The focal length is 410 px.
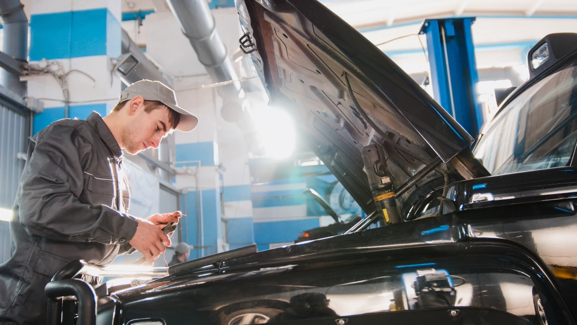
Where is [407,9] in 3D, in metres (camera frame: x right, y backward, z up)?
(2.09, -7.16, 2.70)

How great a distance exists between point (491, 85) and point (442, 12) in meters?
3.91

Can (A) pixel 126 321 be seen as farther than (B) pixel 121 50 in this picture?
No

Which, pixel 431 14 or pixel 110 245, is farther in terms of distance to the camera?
pixel 431 14

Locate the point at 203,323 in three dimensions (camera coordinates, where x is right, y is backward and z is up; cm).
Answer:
(-21, -99, -39)

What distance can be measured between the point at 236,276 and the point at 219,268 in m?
0.12

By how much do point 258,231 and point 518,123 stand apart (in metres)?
10.1

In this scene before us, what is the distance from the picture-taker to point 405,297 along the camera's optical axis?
38.4 inches

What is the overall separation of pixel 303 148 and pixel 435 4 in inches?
201

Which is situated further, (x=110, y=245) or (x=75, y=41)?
(x=75, y=41)

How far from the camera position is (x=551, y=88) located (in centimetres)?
169

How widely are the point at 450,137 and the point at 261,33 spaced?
2.72 feet

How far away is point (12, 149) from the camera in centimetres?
428

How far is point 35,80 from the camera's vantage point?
4.61 meters

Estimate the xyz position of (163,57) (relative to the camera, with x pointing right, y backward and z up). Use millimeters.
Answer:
(-2456, -7996, 2064)

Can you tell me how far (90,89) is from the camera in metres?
4.63

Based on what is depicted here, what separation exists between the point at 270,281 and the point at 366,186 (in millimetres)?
1546

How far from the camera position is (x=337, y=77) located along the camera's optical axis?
1.44 meters

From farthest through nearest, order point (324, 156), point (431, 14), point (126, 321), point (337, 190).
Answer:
point (337, 190)
point (431, 14)
point (324, 156)
point (126, 321)

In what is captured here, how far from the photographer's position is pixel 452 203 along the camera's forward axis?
111 cm

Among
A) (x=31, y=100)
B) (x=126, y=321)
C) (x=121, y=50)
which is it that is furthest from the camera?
(x=121, y=50)

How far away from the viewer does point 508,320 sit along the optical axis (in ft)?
3.07

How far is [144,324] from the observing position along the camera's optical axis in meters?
1.00
